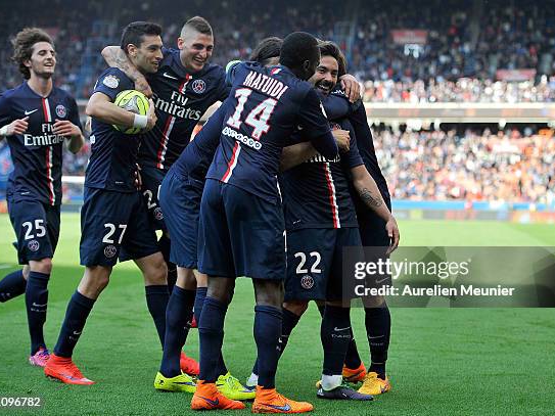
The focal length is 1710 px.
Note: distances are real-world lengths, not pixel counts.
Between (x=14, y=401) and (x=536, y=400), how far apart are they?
308 cm

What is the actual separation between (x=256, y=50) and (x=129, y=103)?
0.92 m

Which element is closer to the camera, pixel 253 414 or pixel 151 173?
pixel 253 414

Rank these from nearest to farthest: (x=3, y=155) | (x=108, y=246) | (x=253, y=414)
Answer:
(x=253, y=414), (x=108, y=246), (x=3, y=155)

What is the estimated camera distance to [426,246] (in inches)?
1459

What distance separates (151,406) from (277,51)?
2.41m

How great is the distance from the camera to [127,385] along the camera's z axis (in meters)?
10.9

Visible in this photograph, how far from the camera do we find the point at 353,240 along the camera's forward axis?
10537 millimetres

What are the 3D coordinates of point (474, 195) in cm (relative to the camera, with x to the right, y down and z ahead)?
(764, -47, 6621)

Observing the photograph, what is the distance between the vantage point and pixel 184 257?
34.7 feet

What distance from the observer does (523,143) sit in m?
72.4

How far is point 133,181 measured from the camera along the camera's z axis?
11786 millimetres

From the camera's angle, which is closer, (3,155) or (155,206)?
(155,206)

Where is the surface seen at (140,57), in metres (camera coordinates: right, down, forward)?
(-0.93, -1.02, 11.60)

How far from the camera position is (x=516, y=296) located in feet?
72.4

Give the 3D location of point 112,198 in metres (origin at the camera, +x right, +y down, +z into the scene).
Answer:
(-1.11, -0.06, 11.58)

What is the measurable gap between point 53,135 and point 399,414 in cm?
503

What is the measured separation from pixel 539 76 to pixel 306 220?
67433mm

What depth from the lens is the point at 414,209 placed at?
61694 millimetres

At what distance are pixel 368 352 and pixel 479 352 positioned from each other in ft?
2.99

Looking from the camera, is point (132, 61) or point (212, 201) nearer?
point (212, 201)

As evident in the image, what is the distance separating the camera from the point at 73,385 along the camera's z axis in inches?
430

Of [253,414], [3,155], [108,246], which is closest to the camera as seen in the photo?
[253,414]
